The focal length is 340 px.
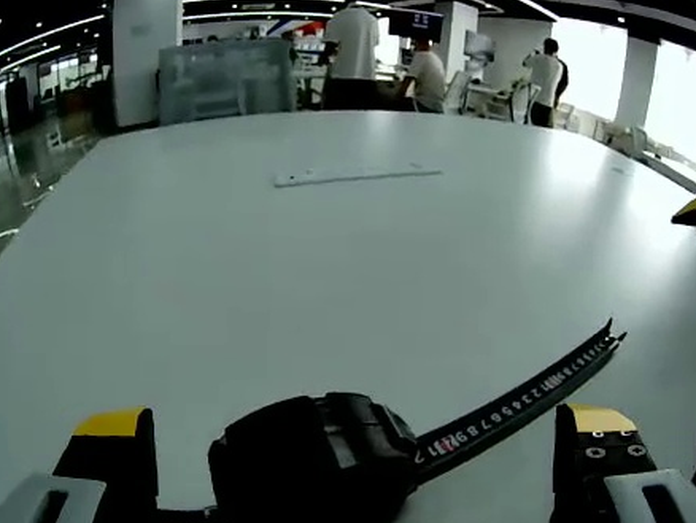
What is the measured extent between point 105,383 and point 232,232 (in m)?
0.218

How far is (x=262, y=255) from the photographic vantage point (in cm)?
32.8

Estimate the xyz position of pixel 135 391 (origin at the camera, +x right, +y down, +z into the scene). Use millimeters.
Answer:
(-147, 90, 186)

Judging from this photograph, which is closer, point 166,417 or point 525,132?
point 166,417

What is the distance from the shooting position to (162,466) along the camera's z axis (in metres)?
0.148

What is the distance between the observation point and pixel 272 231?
1.199 feet

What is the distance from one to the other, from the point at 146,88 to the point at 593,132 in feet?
21.710

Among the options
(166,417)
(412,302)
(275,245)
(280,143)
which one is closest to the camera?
(166,417)

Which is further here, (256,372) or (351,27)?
(351,27)

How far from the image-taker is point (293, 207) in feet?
1.365

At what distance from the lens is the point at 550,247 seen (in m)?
0.375

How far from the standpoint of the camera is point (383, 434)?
0.109 m

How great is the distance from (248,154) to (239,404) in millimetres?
501

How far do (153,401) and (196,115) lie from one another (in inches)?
40.71

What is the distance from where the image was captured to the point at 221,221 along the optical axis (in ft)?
1.241

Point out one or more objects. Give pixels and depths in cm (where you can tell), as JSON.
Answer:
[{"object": "white table", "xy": [277, 259], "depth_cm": 32.3}, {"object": "tape measure", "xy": [310, 472]}]

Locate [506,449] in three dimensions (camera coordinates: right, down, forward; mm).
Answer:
(95, 118, 169)

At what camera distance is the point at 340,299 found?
28.2cm
